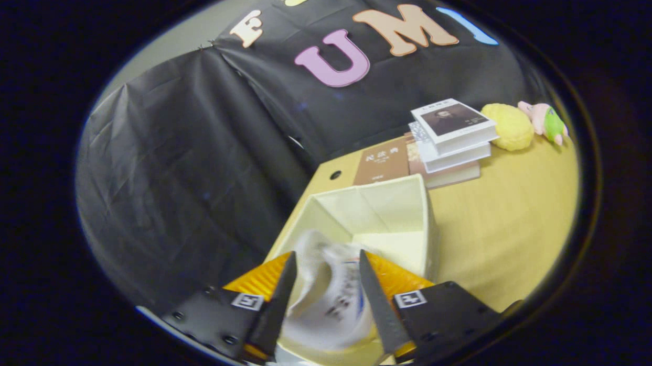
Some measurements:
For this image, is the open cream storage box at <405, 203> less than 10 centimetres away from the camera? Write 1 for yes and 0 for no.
0
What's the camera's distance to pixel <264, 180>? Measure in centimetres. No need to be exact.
Approximately 86 centimetres.
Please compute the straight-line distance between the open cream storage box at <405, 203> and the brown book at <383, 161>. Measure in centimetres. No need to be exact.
Somewhere around 28 centimetres.
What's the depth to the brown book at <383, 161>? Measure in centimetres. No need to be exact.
Close to 48 centimetres.
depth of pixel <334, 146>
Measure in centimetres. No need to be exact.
Pixel <334, 146> sits about 91 centimetres away.
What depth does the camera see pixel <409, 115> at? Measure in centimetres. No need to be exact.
65 centimetres from the camera.
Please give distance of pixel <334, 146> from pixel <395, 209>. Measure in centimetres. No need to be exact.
roughly 72 centimetres
